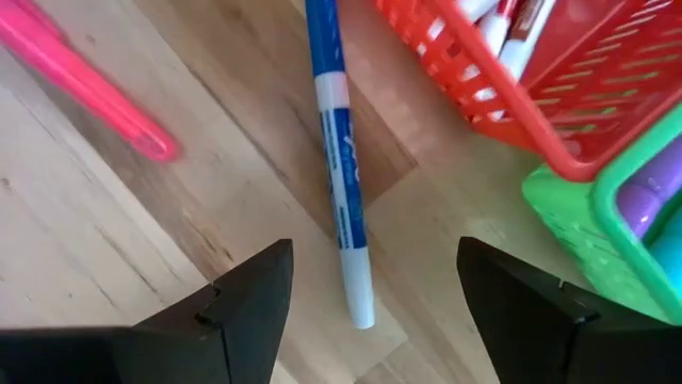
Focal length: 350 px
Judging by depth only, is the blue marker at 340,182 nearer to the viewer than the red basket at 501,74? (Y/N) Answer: N
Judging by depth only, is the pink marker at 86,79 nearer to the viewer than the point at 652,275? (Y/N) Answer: N
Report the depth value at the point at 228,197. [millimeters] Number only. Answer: 125
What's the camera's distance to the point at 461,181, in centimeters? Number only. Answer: 13.1
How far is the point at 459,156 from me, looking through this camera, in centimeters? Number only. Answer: 13.0
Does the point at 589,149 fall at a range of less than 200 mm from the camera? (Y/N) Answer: Y
